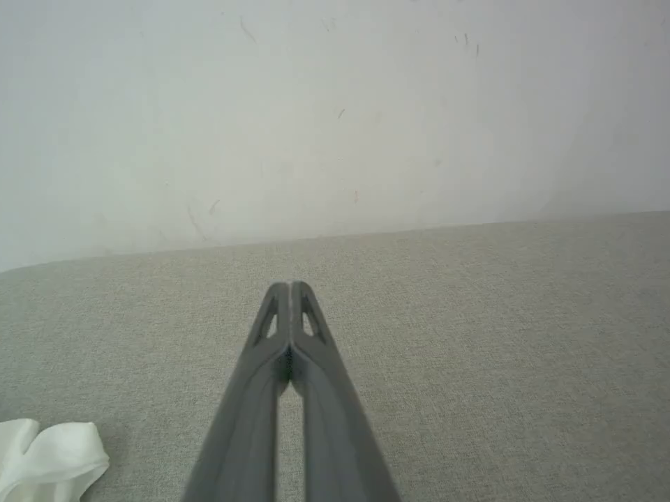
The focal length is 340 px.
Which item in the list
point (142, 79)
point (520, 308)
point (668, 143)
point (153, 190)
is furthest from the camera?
point (668, 143)

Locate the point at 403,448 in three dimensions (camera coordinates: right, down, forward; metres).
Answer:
(0.040, 0.119, 0.213)

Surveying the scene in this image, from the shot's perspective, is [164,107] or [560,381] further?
[164,107]

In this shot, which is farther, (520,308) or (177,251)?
(177,251)

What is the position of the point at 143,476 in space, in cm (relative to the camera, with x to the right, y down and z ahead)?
(-11.3, 13.4, 19.3)

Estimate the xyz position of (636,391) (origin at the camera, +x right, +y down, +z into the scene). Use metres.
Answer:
(0.207, 0.097, 0.251)

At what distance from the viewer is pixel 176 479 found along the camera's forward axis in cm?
19.3

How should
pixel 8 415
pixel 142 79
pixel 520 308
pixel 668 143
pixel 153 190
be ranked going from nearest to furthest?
pixel 8 415 < pixel 520 308 < pixel 142 79 < pixel 153 190 < pixel 668 143

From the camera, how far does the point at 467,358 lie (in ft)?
0.886

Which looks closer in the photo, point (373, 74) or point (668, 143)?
point (373, 74)

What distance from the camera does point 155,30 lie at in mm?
391

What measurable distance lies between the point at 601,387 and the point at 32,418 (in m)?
0.400

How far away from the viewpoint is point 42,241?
517 mm

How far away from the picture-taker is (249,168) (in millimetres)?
513

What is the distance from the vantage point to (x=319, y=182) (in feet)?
1.797

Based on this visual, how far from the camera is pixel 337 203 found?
574mm

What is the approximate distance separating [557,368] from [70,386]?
36.2 centimetres

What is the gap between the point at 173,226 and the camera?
0.546 meters

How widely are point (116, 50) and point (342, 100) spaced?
29.7cm

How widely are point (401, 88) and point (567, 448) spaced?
0.440 m

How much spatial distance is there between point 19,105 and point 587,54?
31.01 inches

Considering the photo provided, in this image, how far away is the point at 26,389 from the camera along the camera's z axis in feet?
0.787

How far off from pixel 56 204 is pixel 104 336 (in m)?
0.338
